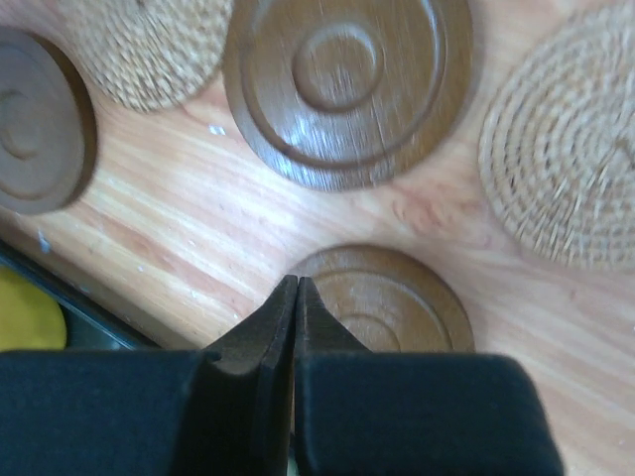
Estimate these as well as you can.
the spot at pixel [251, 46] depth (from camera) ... 6.8 inches
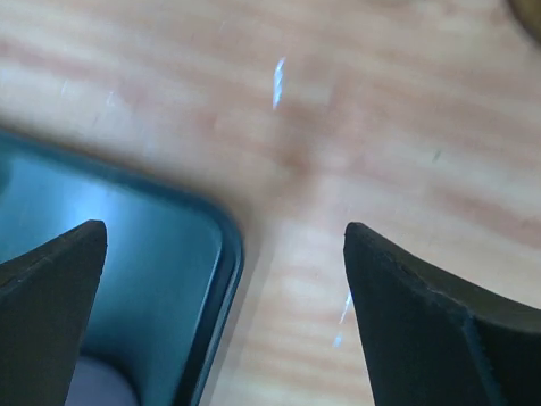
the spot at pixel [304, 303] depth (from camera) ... 11.5 inches
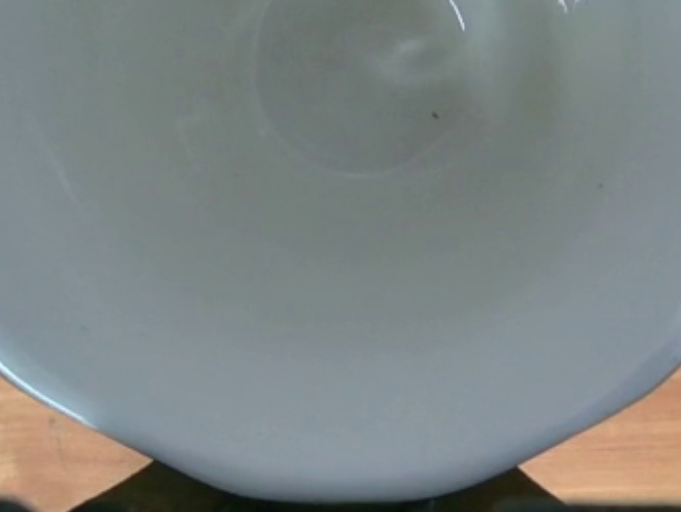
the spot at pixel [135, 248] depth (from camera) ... 3.3 inches
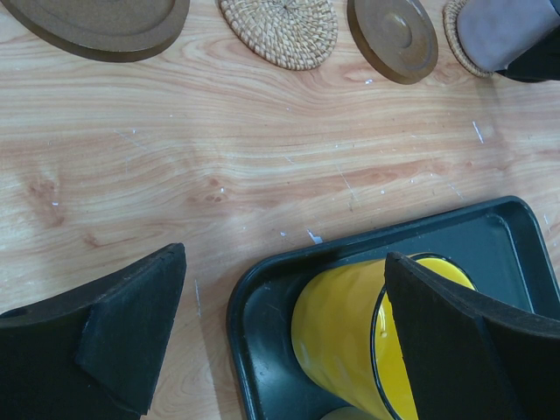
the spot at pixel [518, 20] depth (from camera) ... 12.8 inches
